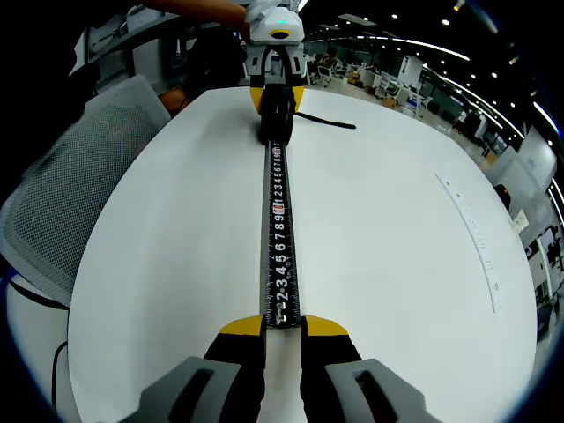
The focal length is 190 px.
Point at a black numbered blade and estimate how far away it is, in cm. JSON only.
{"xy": [280, 290], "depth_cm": 12.9}
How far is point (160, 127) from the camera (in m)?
0.313
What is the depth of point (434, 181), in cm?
27.1
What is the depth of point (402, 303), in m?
0.140
